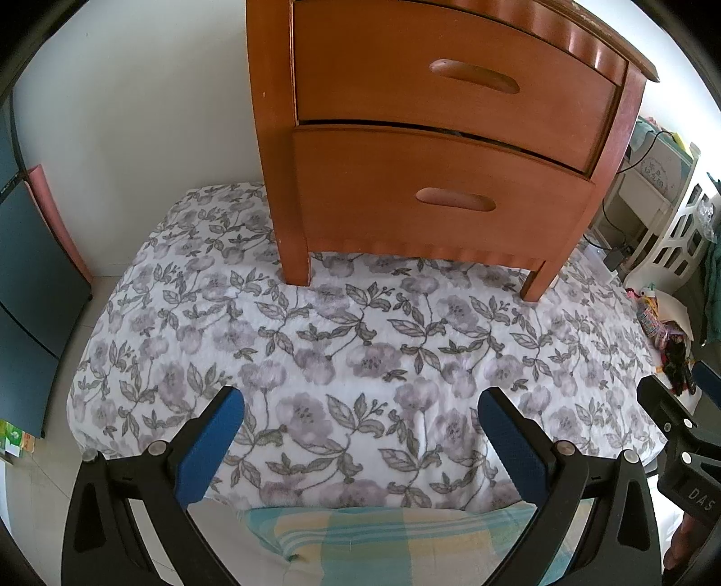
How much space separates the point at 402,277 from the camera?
0.470m

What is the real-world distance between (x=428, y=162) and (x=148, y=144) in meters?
0.840

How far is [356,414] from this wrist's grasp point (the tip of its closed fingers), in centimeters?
22.7

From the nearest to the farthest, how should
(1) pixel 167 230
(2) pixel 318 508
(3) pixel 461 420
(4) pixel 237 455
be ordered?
(2) pixel 318 508 < (4) pixel 237 455 < (3) pixel 461 420 < (1) pixel 167 230

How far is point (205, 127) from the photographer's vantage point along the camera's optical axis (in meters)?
0.532

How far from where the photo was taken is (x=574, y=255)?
21.47 inches

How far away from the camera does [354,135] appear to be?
0.783 feet

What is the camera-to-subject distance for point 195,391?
33.6 centimetres

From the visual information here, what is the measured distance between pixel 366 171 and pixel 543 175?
0.211m

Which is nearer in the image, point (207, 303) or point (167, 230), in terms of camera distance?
point (207, 303)

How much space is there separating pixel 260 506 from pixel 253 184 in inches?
28.28

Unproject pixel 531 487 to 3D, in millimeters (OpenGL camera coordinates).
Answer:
(54, -55, -61)

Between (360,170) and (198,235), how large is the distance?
17.47 inches

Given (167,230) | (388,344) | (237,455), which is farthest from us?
(167,230)

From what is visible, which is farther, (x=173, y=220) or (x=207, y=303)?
(x=173, y=220)

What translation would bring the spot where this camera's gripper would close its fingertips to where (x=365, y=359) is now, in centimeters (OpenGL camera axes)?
(0.9, -3.4, -24.9)

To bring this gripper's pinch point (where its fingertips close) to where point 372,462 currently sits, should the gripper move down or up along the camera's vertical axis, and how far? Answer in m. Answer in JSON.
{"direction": "down", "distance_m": 0.150}

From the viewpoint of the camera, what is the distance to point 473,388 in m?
0.357

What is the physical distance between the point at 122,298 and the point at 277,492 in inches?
19.44

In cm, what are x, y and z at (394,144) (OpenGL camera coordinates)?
(3.6, 16.8, -24.3)

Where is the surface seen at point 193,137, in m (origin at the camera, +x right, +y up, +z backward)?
(-0.454, 0.474, -0.551)

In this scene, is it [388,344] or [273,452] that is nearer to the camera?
[273,452]

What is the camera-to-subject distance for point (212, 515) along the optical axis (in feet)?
0.745

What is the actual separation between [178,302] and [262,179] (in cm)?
42.6

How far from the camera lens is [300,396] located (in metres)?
0.346

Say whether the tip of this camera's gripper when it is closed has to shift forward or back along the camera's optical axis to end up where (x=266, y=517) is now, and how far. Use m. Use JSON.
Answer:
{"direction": "forward", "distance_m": 0.089}

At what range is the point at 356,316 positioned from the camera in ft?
1.383
